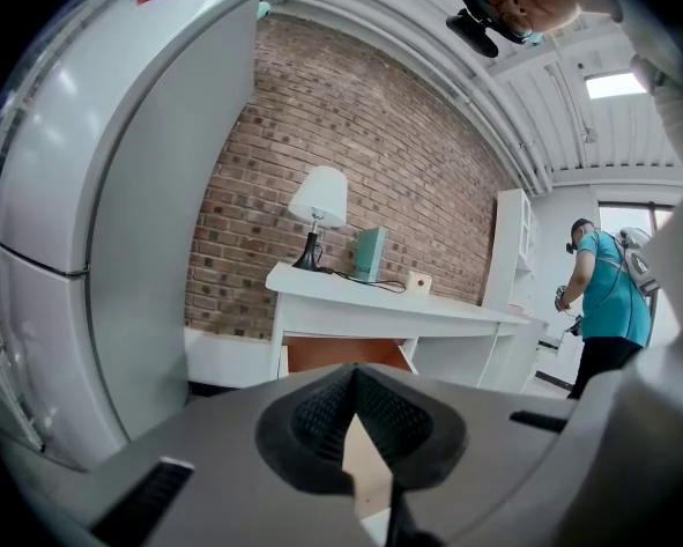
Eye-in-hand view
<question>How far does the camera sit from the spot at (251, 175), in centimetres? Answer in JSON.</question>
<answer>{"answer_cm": 64.5}</answer>
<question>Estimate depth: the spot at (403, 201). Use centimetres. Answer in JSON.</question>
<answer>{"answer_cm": 92.0}</answer>
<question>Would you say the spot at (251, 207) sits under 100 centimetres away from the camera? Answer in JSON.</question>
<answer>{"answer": true}</answer>
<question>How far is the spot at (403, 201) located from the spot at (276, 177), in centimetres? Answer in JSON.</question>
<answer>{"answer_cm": 67.8}</answer>
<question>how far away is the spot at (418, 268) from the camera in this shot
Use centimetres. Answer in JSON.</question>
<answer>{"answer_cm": 101.2}</answer>
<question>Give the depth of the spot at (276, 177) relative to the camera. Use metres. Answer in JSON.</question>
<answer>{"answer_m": 0.684}</answer>
